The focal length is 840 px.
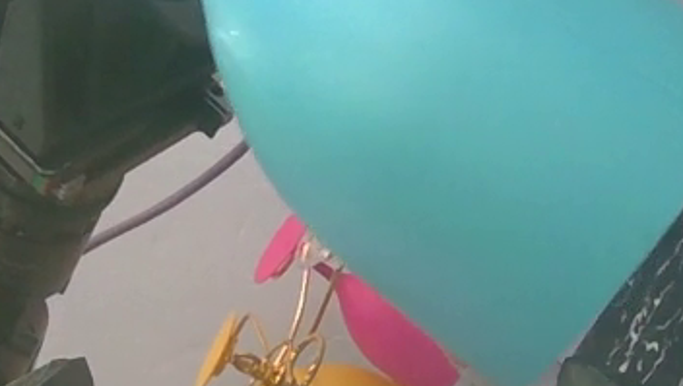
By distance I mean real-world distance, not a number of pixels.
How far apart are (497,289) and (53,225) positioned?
0.231 metres

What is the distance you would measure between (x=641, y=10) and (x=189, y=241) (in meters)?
0.694

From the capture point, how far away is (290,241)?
62.3 cm

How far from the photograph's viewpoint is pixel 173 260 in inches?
31.56

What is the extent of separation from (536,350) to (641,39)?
5.4 cm

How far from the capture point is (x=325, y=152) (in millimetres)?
153

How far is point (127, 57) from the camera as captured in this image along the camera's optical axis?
27.2cm

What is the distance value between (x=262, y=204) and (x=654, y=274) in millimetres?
382

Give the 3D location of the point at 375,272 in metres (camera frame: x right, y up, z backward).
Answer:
(0.006, -0.015, -0.158)

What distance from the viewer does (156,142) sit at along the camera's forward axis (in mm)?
299

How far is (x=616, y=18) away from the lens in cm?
14.0

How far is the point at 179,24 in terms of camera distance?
294 millimetres

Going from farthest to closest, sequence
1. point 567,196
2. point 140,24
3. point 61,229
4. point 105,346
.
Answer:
1. point 105,346
2. point 61,229
3. point 140,24
4. point 567,196

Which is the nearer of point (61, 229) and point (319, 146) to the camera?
point (319, 146)

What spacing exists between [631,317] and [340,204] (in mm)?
708

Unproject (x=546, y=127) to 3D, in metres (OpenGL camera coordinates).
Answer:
(0.033, 0.010, -0.136)

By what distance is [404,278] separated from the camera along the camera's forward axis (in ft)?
0.503

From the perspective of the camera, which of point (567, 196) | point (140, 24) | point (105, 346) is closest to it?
point (567, 196)

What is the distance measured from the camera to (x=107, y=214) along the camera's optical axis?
2.565 feet

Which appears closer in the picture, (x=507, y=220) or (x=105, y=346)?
(x=507, y=220)

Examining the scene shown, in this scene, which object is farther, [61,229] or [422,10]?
[61,229]

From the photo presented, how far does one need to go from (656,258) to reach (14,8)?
714 millimetres

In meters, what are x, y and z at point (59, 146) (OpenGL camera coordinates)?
(-0.086, 0.014, -0.257)
